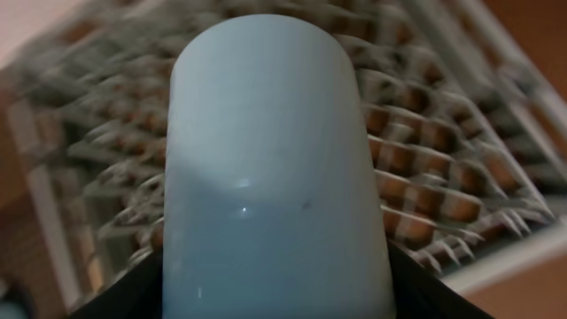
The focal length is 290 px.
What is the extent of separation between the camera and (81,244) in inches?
12.73

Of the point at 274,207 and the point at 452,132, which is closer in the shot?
the point at 274,207

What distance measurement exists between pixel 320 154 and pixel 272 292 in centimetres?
3.5

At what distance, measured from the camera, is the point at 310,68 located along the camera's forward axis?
83mm

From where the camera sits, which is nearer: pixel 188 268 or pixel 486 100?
pixel 188 268

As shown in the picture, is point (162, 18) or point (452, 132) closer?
point (452, 132)

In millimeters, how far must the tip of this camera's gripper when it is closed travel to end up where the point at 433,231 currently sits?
274

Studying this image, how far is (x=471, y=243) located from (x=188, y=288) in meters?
0.32

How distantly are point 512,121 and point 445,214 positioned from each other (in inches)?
4.46

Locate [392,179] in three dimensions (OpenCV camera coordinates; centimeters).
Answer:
(12.7, 2.4, 32.6)

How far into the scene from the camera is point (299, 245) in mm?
67

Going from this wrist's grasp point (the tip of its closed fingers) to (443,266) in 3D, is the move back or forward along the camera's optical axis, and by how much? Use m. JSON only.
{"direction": "forward", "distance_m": 0.202}

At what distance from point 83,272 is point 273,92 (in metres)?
0.35

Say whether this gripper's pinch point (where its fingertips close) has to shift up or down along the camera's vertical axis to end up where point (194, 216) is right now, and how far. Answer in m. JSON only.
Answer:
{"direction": "up", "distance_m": 0.020}

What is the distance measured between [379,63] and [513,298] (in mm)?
291

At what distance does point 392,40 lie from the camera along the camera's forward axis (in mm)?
343

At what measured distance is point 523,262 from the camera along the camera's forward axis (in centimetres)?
27.4

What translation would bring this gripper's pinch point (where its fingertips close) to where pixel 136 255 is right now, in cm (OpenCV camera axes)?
(-19.1, 9.5, 28.5)

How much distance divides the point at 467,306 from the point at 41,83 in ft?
1.64

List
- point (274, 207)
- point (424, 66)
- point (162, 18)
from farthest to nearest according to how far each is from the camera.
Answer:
point (162, 18) > point (424, 66) > point (274, 207)

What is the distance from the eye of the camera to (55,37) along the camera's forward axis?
373 mm

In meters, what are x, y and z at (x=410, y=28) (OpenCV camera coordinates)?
(0.154, -0.153, 0.338)

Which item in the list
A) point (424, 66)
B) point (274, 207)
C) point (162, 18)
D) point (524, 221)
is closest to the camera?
point (274, 207)

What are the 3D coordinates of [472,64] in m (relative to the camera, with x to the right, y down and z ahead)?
(0.194, -0.095, 0.288)

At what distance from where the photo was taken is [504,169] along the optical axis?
0.962 feet

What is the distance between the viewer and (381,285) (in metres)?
0.07

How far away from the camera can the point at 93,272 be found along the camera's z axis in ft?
1.05
